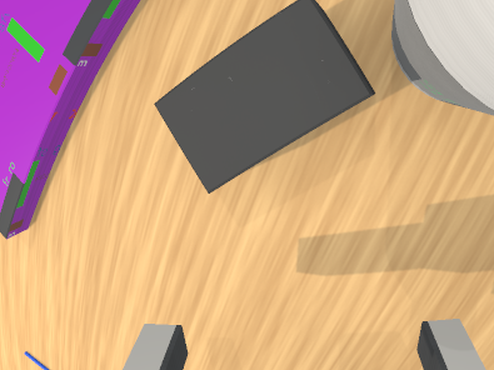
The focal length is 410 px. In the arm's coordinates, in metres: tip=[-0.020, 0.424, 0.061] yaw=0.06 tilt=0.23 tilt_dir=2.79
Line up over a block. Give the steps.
Block: pixel (263, 93)
Where the gripper would land: (320, 287)
Error right in the image ~ -0.014 m
Error up in the image ~ 0.094 m
Image right, in the arm's axes = (cos(yaw), sin(yaw)) = (cos(0.06), sin(0.06)) = (0.998, 0.060)
Image up, in the arm's axes = (-sin(yaw), cos(yaw)) = (-0.060, 0.998)
Move = error right * image right + error up * image up = -0.014 * (0.998, 0.060) + 0.094 * (-0.060, 0.998) = (-0.020, 0.093) m
New position = tip + move = (-0.020, 0.424) + (-0.020, 0.093) = (-0.040, 0.517) m
Length of the move = sqrt((-0.020)**2 + 0.093**2) = 0.095 m
Lined up before the move (within 0.02 m)? 0.095 >= 0.02, so no
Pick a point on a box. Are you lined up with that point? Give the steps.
Box: pixel (18, 43)
Where the gripper would land: (320, 287)
Error right in the image ~ -0.160 m
Error up in the image ~ 0.135 m
Image right, in the arm's axes = (cos(yaw), sin(yaw)) = (cos(0.06), sin(0.06)) = (0.998, 0.060)
Image up, in the arm's axes = (-sin(yaw), cos(yaw)) = (-0.060, 0.998)
Move = error right * image right + error up * image up = -0.160 * (0.998, 0.060) + 0.135 * (-0.060, 0.998) = (-0.168, 0.125) m
New position = tip + move = (-0.020, 0.424) + (-0.168, 0.125) = (-0.188, 0.549) m
Length of the move = sqrt((-0.168)**2 + 0.125**2) = 0.209 m
Lined up (within 0.02 m)? 0.209 >= 0.02, so no
